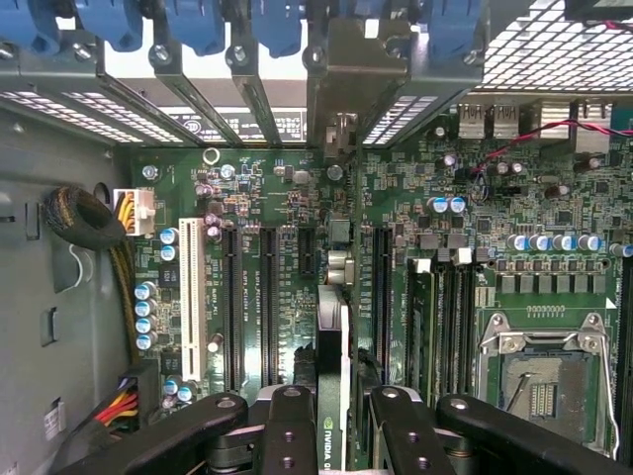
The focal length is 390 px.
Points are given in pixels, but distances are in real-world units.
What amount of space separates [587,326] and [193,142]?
0.240 meters

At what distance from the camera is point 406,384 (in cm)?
21.9

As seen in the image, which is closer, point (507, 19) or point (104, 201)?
point (507, 19)

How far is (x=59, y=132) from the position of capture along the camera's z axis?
15.9 cm

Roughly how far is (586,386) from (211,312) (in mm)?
218

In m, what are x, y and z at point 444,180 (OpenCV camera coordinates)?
(0.071, -0.034, 0.214)

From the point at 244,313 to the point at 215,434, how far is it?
5.00 inches

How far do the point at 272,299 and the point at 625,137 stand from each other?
0.712 ft

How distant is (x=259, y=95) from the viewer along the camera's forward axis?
12.4 centimetres

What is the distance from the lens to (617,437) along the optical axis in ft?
0.730

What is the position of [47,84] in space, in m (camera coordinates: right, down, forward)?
(-0.075, -0.044, 0.107)

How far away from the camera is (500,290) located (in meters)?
0.218

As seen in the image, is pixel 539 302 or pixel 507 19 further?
pixel 539 302

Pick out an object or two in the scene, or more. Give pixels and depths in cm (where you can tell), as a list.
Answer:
- gpu (332, 347)
- square silver processor socket (544, 371): 22.1 cm

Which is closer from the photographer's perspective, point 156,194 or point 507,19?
point 507,19

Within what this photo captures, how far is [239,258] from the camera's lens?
0.212m

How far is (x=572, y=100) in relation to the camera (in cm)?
18.1

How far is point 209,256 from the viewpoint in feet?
0.695
